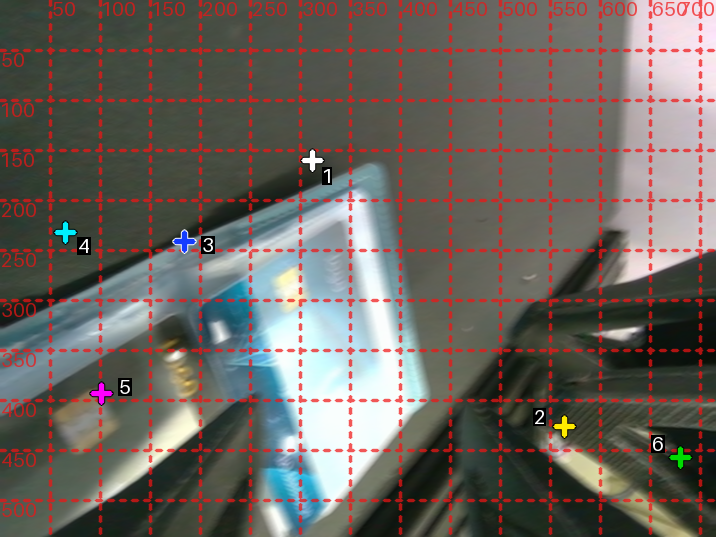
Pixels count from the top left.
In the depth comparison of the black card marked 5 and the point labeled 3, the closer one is the black card marked 5.
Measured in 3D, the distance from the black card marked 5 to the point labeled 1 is 8.8 cm.
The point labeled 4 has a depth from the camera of 9.0 cm.
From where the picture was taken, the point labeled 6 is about 12.0 cm away.
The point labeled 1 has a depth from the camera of 14.1 cm.
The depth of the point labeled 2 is 10.6 cm.
